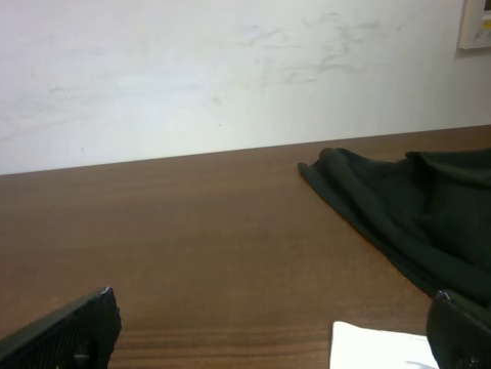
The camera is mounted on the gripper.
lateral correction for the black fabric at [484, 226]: Right
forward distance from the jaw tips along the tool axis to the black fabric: 0.19 m
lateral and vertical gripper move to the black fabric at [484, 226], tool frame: Right by 0.20 m and down by 0.09 m
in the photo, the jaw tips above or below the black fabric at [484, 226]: Below
